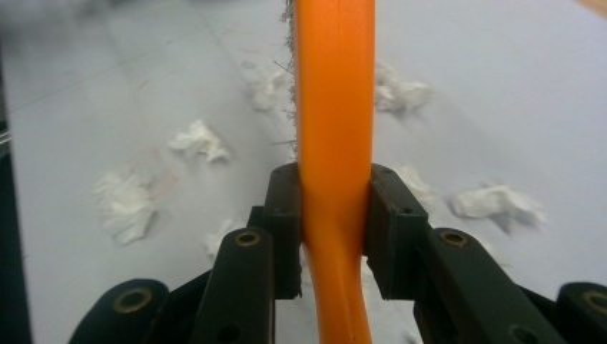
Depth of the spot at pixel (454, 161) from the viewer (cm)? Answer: Maybe 21.9 centimeters.
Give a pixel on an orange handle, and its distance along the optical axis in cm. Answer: (334, 122), 8.8 centimeters
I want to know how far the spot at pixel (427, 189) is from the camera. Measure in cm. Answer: I'd estimate 21.0 centimeters.
